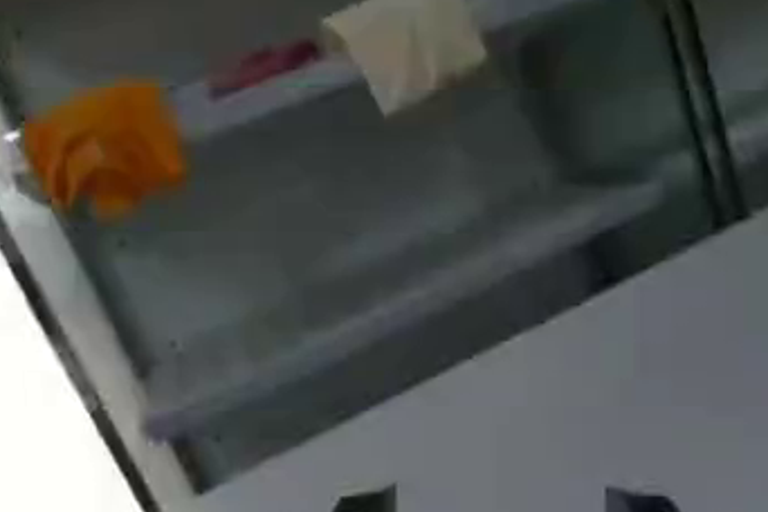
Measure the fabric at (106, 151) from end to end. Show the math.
Real size ≈ 18.1 cm
Edge pixels: (43, 183), (171, 119)
Apparent size = sqrt((171 - 43)^2 + (183 - 119)^2) = 143 px
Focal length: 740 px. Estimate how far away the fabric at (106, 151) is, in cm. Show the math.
Distance = focal length * real size / apparent size = 740 * 18.1 / 143 = 93.7 cm
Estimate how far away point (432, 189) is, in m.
1.49
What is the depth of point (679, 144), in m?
1.20
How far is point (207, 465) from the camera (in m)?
1.41
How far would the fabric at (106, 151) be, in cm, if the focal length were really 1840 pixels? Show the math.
Distance = focal length * real size / apparent size = 1840 * 18.1 / 143 = 232.9 cm
